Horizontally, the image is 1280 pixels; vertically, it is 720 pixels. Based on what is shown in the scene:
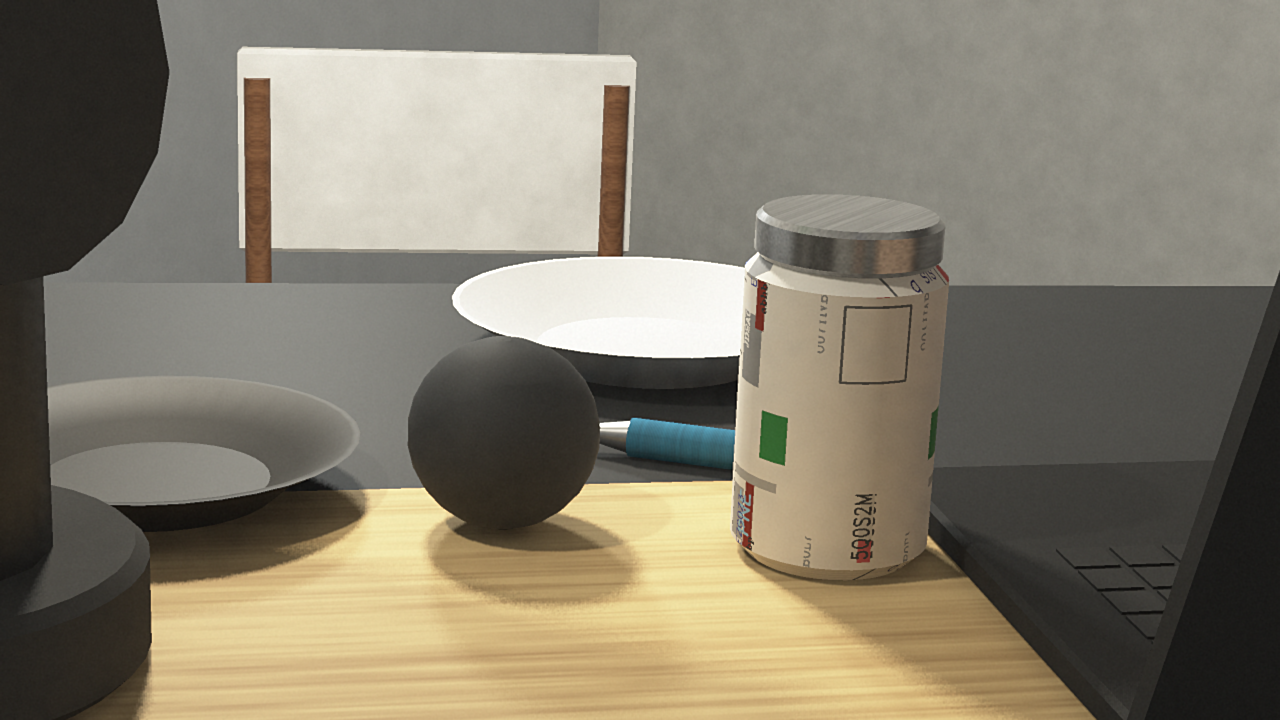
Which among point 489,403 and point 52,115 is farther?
point 489,403

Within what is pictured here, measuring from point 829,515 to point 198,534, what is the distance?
214 mm

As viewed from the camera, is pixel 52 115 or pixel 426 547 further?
pixel 426 547

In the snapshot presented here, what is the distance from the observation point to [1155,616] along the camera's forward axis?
25.96 inches

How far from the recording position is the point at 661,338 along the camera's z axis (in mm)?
977

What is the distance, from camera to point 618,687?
62.4cm

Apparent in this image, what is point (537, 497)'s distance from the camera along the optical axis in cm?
71.8

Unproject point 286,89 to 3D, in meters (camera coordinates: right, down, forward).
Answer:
(-0.371, -0.284, 2.245)

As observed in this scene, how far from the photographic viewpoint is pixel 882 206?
2.353ft

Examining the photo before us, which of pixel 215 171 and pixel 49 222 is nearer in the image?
pixel 49 222

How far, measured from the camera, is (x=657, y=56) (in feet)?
14.806

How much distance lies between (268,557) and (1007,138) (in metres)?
3.480

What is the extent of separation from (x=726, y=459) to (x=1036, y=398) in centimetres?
18.2

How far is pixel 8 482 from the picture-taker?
58.8 cm

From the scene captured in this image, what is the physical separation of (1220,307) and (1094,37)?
115.01 inches

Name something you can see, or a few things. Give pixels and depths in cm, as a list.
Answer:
- plate (619, 316): 101.0 cm
- jar (839, 385): 68.7 cm

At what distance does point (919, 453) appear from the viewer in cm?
70.6

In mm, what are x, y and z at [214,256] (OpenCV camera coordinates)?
(-762, -185, 3831)
